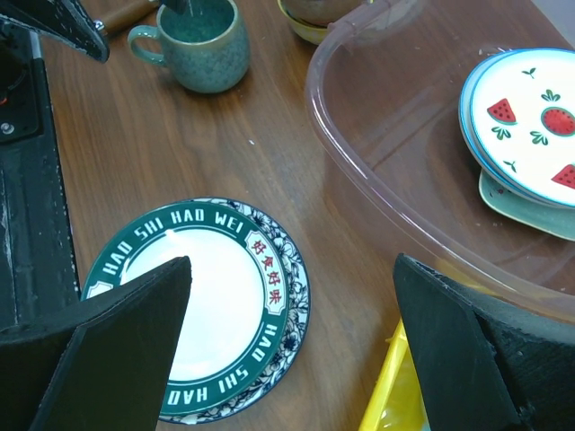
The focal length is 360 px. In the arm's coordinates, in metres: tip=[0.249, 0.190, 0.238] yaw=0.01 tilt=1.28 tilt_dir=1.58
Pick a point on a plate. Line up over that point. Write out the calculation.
Plate: at (236, 314)
Spot straight below the gripper: (290, 322)
Gap right in the image ≈ -0.053 m
Gap up in the image ≈ 0.009 m
Image right, in the arm's axes = (cos(yaw), sin(yaw)) = (cos(0.01), sin(0.01)) = (1.000, 0.010)
Image up, in the arm's axes = (-sin(yaw), cos(yaw)) = (-0.010, 1.000)
Move = gap right · image right + gap up · image up = -0.053 · (1.000, 0.010) + 0.009 · (-0.010, 1.000) = (-0.053, 0.008) m
Target = tip + move = (0.249, 0.190) + (-0.053, 0.008) = (0.196, 0.198) m
Length of the move = √((-0.053)² + 0.008²) = 0.054 m
Lined up to begin with (within 0.02 m)? 0.054 ≥ 0.02, so no
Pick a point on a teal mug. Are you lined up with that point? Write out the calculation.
Teal mug: at (204, 42)
Spot straight below the gripper: (290, 322)
Gap right in the image ≈ -0.097 m
Gap up in the image ≈ 0.286 m
Image right, in the arm's axes = (cos(yaw), sin(yaw)) = (cos(0.01), sin(0.01)) = (1.000, 0.010)
Image up, in the arm's axes = (-sin(yaw), cos(yaw)) = (-0.010, 1.000)
Move = gap right · image right + gap up · image up = -0.097 · (1.000, 0.010) + 0.286 · (-0.010, 1.000) = (-0.100, 0.285) m
Target = tip + move = (0.249, 0.190) + (-0.100, 0.285) = (0.149, 0.475) m
Length of the move = √((-0.100)² + 0.285²) = 0.302 m
Lined up (within 0.02 m)? 0.302 ≥ 0.02, so no
